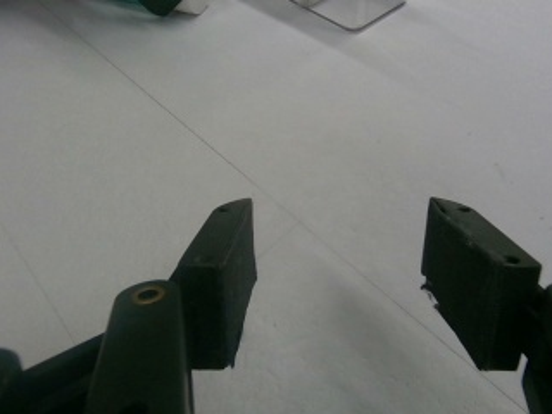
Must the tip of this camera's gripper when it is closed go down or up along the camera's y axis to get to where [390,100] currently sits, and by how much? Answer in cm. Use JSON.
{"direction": "up", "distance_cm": 6.4}

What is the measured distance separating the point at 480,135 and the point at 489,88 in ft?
0.127

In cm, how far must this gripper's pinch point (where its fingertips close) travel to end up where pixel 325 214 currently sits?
5.1

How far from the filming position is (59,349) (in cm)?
14.0

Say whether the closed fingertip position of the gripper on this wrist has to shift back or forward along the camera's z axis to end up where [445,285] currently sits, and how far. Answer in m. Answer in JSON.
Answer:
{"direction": "back", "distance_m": 0.025}

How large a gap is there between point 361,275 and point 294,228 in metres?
0.034

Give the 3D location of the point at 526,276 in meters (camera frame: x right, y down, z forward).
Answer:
(0.046, 0.013, 0.065)

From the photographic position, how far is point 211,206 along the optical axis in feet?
0.557

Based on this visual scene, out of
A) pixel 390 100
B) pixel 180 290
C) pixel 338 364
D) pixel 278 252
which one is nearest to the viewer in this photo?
pixel 180 290

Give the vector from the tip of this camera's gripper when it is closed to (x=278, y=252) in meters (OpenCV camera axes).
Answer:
(-0.017, 0.012, 0.043)

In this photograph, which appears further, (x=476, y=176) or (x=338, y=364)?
(x=476, y=176)

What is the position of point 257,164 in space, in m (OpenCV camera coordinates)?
(-0.008, -0.020, 0.181)

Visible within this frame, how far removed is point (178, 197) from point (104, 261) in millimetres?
40

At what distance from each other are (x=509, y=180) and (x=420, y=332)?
0.087 m

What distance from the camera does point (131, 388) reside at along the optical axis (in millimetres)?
49

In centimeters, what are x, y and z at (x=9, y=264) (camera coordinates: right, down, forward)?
(-10.8, 2.4, 16.2)

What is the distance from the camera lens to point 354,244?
0.502ft

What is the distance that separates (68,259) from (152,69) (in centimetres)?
12.5

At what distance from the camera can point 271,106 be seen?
20.4 centimetres

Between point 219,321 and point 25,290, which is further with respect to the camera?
point 25,290

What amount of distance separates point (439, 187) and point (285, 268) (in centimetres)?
7.9

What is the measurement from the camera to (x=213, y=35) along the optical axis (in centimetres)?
24.5

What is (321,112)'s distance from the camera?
7.79 inches

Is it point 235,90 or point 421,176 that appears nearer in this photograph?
point 421,176

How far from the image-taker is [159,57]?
9.27 inches

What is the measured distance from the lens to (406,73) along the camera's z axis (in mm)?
211

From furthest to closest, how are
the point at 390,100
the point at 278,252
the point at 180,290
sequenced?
the point at 390,100, the point at 278,252, the point at 180,290
